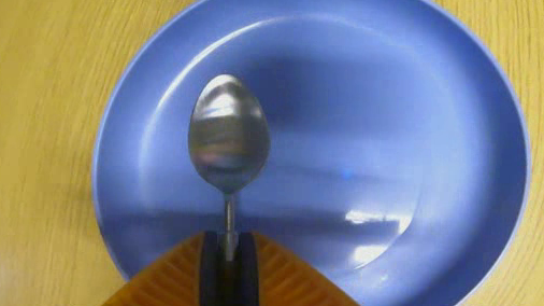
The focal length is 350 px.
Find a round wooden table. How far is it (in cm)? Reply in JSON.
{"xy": [20, 78], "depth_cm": 24.6}
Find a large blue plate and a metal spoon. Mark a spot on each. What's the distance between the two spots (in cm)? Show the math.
Large blue plate: at (451, 130), depth ≈ 15.2 cm
Metal spoon: at (228, 134), depth ≈ 15.5 cm
Difference in the image plane ≈ 11.0 cm
Depth difference = 15.5 - 15.2 = 0.3 cm
Straight-line distance = sqrt(difference in the image plane^2 + depth difference^2) = sqrt(11.0^2 + 0.3^2) = 11.0 cm
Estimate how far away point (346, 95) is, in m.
0.172
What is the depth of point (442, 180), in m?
0.148
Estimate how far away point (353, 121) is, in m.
0.169
